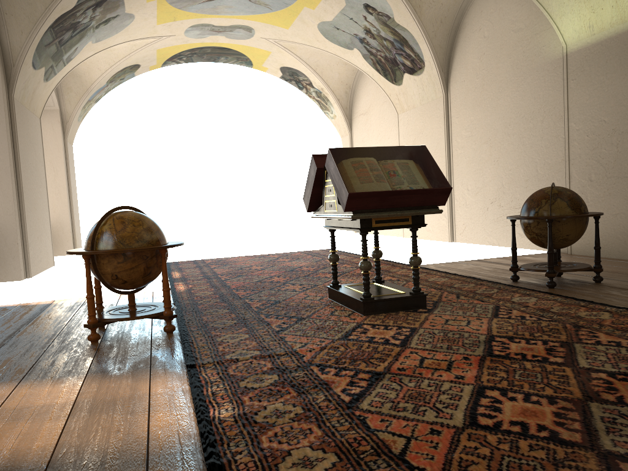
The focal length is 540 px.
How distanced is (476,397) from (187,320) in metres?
4.00

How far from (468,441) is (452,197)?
1336 centimetres

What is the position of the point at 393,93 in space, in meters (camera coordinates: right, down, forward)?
(2.63, -5.07, 18.04)

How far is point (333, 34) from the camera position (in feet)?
57.1

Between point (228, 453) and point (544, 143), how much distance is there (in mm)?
10950

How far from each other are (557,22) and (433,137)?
18.7 ft

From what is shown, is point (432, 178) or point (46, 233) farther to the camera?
point (46, 233)

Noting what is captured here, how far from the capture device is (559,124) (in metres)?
11.4

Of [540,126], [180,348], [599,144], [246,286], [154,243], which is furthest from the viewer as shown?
[540,126]

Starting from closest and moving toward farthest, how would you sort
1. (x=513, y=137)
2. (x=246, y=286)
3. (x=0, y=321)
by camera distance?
(x=0, y=321) → (x=246, y=286) → (x=513, y=137)

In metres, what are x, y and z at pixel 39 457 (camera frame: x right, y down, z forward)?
(-1.55, 1.20, 3.07)

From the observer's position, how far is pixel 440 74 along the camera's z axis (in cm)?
1523

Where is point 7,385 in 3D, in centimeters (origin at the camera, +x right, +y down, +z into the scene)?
(-252, 114, 446)

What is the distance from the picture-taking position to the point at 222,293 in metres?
8.52

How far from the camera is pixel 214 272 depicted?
11.4 meters

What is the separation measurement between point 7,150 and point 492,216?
11.6 meters

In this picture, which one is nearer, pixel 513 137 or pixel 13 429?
pixel 13 429

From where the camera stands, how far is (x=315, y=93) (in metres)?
23.1

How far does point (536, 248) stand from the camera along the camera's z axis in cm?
1234

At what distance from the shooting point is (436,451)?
2.80 meters

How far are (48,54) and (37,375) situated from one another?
1152cm

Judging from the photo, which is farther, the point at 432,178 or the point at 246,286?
the point at 246,286

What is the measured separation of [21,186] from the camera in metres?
12.6
